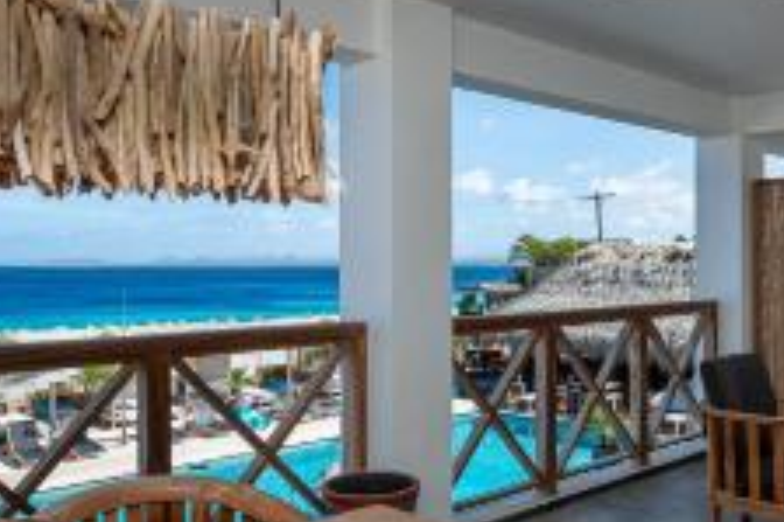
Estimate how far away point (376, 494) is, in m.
3.246
